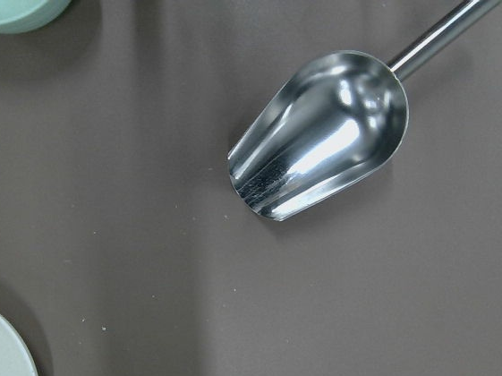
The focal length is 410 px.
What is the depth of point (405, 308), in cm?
34.3
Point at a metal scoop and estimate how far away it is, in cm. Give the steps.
Pixel: (325, 134)
Endpoints: (332, 53), (402, 138)
Apparent size = √((402 - 332)² + (138 - 53)²) = 110 px
Actual size ≈ 8.3 cm
Depth = focal length · actual size / apparent size = 410 · 8.3 / 110 = 30.9 cm
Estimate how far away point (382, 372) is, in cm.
34.3
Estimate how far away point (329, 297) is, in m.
0.347
